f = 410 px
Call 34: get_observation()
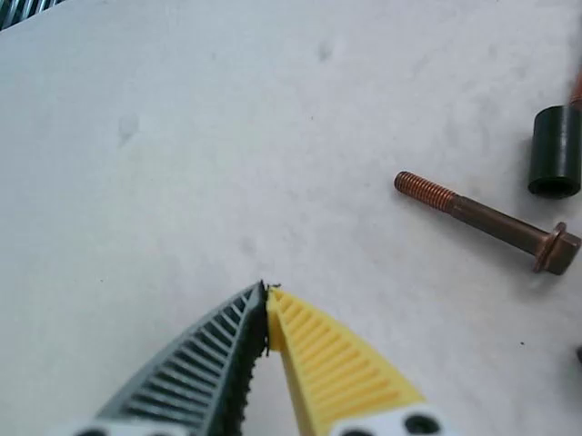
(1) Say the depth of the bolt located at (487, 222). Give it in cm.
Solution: 16.9cm or so.
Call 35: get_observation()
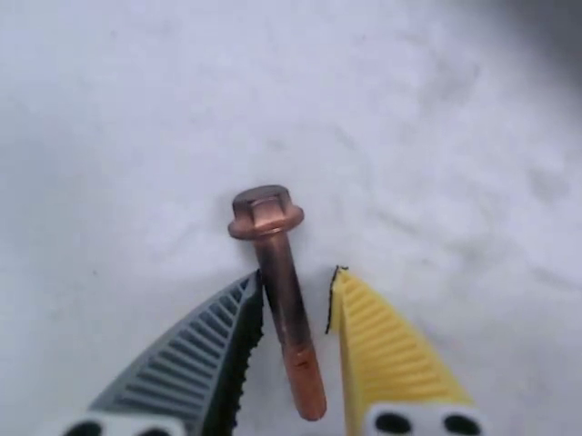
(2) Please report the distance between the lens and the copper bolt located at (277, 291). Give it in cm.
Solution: 11.8cm from the camera.
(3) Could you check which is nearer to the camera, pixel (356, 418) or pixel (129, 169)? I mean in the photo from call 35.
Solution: Pixel (356, 418) is closest.
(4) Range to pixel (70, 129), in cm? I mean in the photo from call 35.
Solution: I'd say 13.5cm.
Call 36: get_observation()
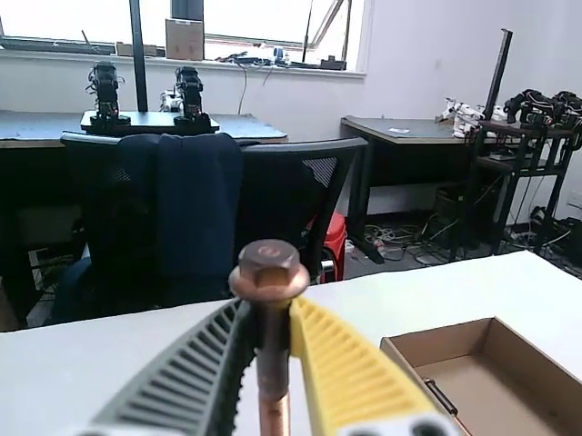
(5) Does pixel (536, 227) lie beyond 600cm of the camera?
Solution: No.
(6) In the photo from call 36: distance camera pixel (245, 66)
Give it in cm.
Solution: 238.7cm.
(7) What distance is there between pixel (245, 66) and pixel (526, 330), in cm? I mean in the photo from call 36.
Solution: Estimated: 216.2cm.
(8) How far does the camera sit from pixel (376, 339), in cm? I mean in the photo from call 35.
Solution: Looks like 9.6cm.
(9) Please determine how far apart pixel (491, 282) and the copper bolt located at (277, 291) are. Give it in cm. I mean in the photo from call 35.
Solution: 6.5cm
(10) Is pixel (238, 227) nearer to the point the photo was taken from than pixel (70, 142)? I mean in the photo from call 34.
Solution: Yes.
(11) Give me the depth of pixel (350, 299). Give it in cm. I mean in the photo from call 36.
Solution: 60.5cm.
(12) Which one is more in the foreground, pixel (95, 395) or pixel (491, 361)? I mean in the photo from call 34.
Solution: That's pixel (491, 361).
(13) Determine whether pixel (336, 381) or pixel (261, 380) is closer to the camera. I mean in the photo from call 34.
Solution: pixel (336, 381)
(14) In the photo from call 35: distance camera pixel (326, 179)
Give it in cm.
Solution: That's 12.5cm.
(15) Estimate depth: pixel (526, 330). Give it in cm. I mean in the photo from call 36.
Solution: Around 60.3cm.
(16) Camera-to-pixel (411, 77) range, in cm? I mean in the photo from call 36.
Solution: Estimated at 273.3cm.
